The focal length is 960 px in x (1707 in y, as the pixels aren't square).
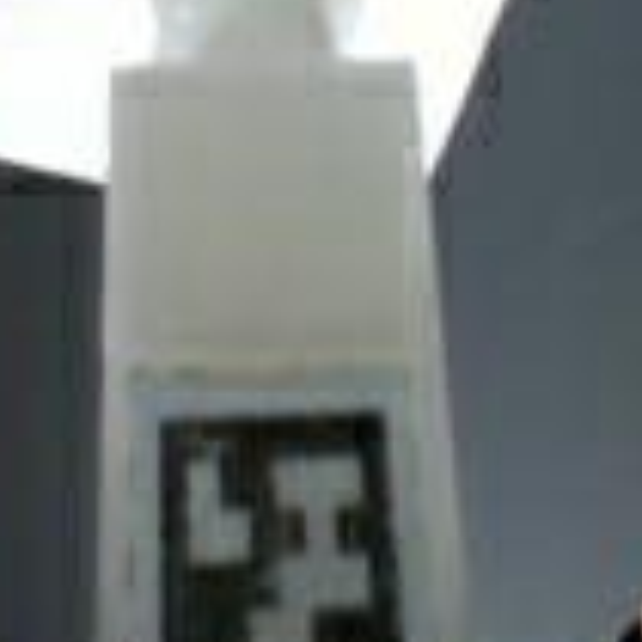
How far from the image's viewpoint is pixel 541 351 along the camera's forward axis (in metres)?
0.256

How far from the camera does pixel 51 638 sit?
30.1 centimetres

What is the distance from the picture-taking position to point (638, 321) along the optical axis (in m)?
0.255

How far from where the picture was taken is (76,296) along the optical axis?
0.732ft

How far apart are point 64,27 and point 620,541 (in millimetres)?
218

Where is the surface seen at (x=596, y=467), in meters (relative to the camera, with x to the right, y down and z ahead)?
(0.078, 0.023, 0.287)

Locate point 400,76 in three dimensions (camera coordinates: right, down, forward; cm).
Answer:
(0.7, -1.2, 8.7)

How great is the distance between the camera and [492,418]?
0.269 meters

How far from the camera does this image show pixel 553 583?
319 millimetres

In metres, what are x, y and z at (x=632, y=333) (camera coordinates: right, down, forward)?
(0.079, 0.001, 0.257)

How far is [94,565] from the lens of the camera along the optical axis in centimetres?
28.2

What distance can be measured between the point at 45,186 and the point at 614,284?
0.452ft

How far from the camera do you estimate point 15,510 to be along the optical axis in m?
0.264

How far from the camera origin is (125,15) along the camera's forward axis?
0.483 feet
